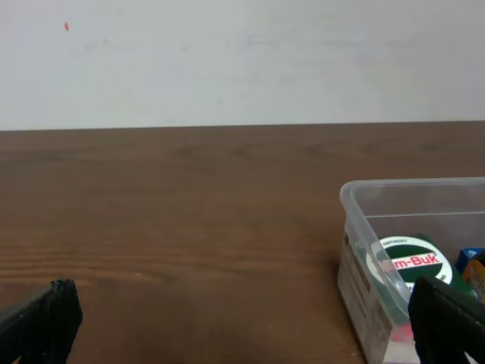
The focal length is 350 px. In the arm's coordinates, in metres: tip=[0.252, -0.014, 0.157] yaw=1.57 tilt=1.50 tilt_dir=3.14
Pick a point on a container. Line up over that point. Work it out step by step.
Container: pixel (456, 209)
Where the gripper would land: below the image
Error right in the image ≈ 0.193 m
Error up in the image ≈ 0.175 m
Image right, in the arm's axes = (cos(yaw), sin(yaw)) = (cos(1.57), sin(1.57)) = (0.001, 1.000)
Image up, in the arm's axes = (-sin(yaw), cos(yaw)) = (-1.000, 0.001)
Move = error right × image right + error up × image up = 0.193 × (0.001, 1.000) + 0.175 × (-1.000, 0.001) = (-0.175, 0.193) m
New position = tip + move = (0.252, -0.014) + (-0.175, 0.193) = (0.077, 0.179) m
Distance to move = √((-0.175)² + 0.193²) = 0.261 m
Lined up before moving (within 0.02 m)? 0.261 ≥ 0.02, so no
